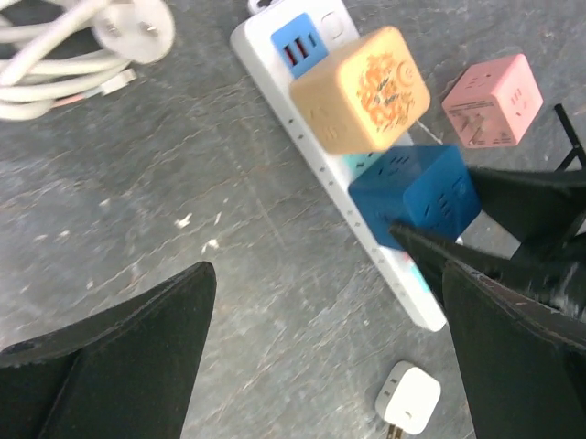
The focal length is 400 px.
If the camera may only move in a straight line, which of the blue cube at (413,189) or the white plug at (410,392) is the longer trip to bump?
(A) the blue cube
(B) the white plug
-> B
In a depth image where larger numbers mean farther from the camera, which would have the smaller value, the blue cube at (413,189) or the white plug at (410,392)?
(A) the blue cube
(B) the white plug
-> A
Is the claim 'the pink cube at (492,104) is not on the right side of the photo' correct?
(A) no
(B) yes
-> A
Looking from the bottom of the picture upward, is the white plug at (410,392) seen later than the white power strip at (338,169)?
(A) no
(B) yes
-> A
Would nudging the white plug at (410,392) a little to the right in the camera's view make the gap between the white plug at (410,392) and the gripper larger or smaller?
(A) smaller
(B) larger
-> B
